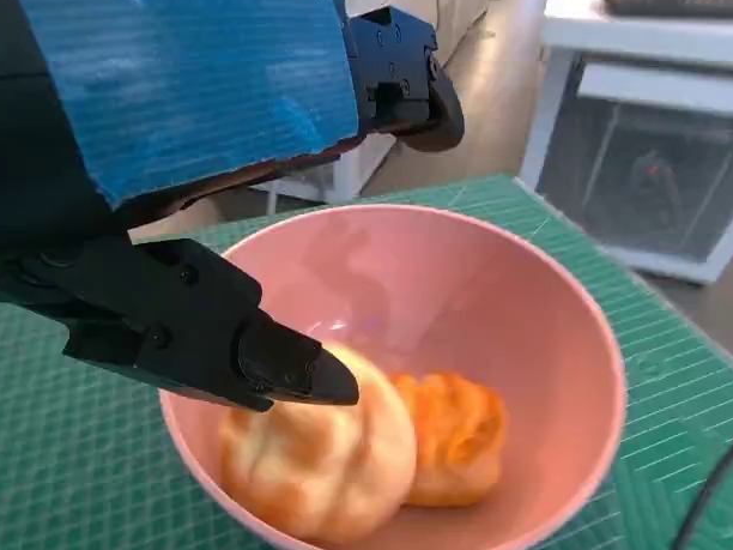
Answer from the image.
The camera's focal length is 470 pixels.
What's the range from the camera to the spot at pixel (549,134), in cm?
99.5 centimetres
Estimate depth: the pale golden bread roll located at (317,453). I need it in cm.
16.8 centimetres
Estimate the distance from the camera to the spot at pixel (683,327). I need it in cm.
34.6 centimetres
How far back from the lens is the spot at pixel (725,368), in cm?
31.7 centimetres
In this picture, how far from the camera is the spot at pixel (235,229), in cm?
42.2 centimetres
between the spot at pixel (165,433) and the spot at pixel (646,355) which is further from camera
The spot at pixel (646,355)
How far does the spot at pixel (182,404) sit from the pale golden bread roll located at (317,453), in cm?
5.5 centimetres
